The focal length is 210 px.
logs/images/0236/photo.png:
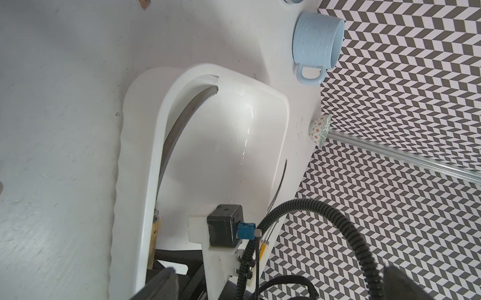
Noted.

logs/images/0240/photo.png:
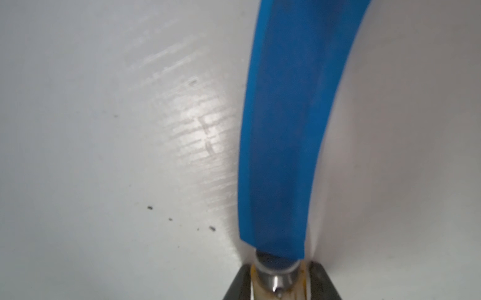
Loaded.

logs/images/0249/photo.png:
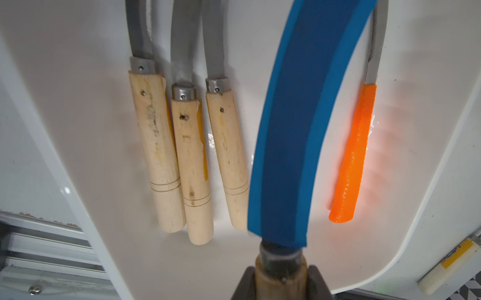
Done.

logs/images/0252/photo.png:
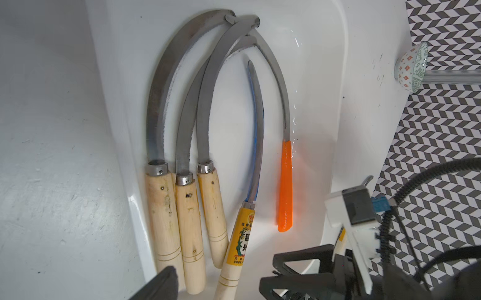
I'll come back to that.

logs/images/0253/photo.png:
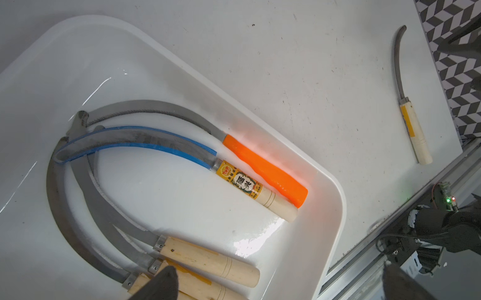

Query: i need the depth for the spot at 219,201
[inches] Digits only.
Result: 11.6
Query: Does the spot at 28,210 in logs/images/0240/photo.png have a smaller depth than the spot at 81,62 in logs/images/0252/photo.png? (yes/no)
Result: Yes
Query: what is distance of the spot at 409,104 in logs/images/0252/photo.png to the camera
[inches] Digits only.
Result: 27.3
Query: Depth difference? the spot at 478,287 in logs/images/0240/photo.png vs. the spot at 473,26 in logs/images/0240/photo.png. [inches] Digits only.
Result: 1.3
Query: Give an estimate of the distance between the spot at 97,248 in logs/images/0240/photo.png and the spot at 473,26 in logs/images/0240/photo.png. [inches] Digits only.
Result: 6.0
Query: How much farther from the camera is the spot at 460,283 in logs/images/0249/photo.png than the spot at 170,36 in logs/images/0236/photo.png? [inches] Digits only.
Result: 6.8
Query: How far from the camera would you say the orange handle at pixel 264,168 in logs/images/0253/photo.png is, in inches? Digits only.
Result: 11.5
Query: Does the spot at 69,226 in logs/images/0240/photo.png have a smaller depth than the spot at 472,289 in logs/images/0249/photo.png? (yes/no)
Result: Yes
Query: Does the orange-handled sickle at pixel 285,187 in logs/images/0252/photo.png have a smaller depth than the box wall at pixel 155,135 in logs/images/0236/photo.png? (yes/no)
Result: No
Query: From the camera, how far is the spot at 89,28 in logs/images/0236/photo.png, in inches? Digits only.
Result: 7.0
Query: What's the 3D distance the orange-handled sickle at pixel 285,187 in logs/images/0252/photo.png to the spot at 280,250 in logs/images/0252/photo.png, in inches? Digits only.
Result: 4.0
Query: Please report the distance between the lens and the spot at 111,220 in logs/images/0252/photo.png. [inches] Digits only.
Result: 8.2
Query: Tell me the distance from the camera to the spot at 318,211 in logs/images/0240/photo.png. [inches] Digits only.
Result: 3.1
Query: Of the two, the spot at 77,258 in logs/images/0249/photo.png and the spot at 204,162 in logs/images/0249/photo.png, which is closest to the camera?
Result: spot at 204,162 in logs/images/0249/photo.png
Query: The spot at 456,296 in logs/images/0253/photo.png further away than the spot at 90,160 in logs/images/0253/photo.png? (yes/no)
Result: Yes
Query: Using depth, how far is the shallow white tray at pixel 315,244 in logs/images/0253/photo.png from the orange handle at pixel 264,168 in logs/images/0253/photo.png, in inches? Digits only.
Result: 4.7
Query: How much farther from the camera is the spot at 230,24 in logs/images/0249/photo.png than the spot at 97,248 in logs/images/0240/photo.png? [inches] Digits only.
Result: 1.9
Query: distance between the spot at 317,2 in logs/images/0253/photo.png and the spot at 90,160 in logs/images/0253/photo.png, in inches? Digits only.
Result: 16.1
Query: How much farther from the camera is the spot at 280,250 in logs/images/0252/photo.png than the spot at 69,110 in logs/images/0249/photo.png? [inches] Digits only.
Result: 9.0
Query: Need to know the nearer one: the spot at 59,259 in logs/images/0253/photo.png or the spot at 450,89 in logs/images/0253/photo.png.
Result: spot at 59,259 in logs/images/0253/photo.png
